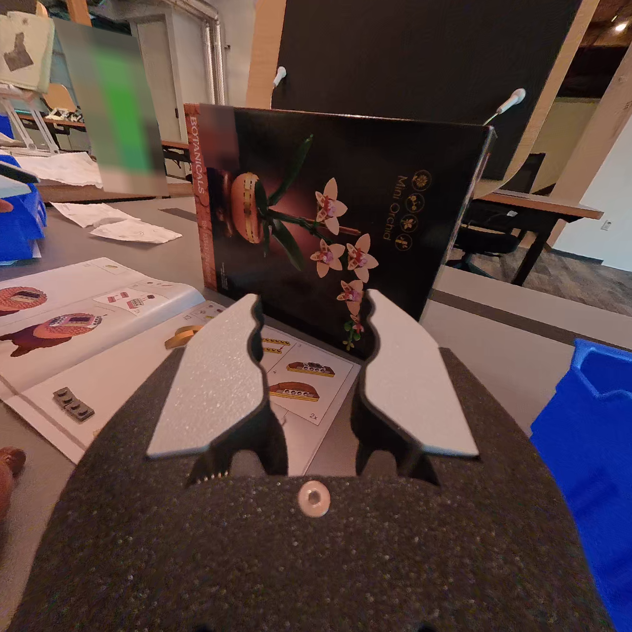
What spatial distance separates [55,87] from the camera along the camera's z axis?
117.06 inches

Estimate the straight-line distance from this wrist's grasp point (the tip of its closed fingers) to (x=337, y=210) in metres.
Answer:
0.100

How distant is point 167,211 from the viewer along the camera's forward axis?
24.70 inches

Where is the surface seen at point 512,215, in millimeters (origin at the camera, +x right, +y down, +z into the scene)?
(1072, -550, 1451)

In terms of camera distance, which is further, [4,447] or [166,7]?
[166,7]

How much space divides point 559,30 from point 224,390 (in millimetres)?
361

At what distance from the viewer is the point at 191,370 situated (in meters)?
0.081

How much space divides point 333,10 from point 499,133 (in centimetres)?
22.2

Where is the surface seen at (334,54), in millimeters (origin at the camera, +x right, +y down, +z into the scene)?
(20, -286, 290)

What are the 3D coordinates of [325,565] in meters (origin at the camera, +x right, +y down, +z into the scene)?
(0.001, 0.039, 0.042)

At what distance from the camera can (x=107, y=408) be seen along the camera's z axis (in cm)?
18.2

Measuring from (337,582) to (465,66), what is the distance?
1.188ft

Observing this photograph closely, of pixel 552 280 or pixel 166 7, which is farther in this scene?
pixel 166 7

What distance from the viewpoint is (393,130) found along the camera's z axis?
0.553 feet

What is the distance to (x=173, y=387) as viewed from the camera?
7.6 centimetres

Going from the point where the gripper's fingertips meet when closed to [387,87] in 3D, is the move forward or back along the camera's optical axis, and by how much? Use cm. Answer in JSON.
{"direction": "forward", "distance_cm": 12.9}

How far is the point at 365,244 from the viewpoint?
0.209 metres

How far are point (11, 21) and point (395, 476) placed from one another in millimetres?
1327

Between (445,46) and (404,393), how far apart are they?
0.335 m

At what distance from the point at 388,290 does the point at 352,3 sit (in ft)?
1.015

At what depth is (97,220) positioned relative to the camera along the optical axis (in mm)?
496

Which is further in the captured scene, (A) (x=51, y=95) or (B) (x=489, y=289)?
(A) (x=51, y=95)

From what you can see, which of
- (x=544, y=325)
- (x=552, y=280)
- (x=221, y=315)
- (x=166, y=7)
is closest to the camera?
(x=221, y=315)

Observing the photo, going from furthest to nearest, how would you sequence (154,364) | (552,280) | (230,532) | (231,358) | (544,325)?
(552,280), (544,325), (154,364), (231,358), (230,532)

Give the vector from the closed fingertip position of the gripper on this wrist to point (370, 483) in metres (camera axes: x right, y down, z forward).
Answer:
(0.012, 0.043, -0.092)

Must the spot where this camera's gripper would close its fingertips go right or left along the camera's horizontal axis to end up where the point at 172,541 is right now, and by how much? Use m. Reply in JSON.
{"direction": "left", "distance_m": 0.022}

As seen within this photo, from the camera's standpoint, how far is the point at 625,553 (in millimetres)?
81
